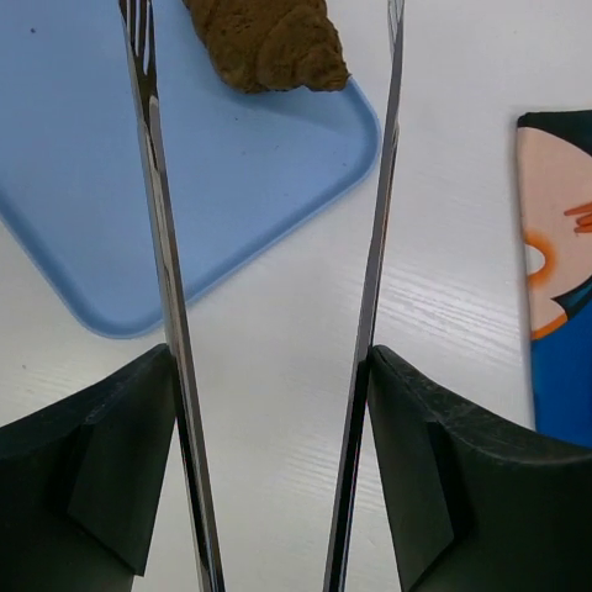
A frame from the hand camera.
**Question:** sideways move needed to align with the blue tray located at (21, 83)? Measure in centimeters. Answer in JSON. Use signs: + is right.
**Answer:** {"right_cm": -15.6}

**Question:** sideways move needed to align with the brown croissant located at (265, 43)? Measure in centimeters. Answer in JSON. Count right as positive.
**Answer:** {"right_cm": -0.7}

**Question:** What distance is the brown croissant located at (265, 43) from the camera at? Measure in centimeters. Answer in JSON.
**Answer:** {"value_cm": 25.2}

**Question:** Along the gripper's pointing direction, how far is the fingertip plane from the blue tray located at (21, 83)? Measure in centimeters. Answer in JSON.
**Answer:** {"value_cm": 20.3}

